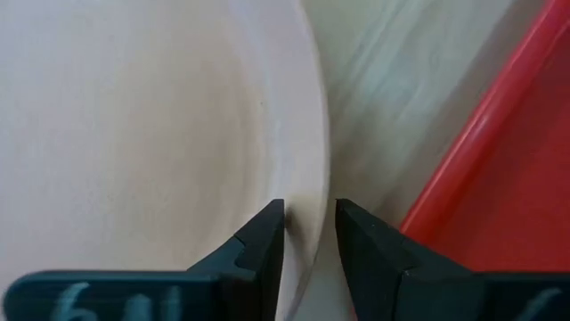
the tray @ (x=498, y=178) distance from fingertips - 3.1 inches.
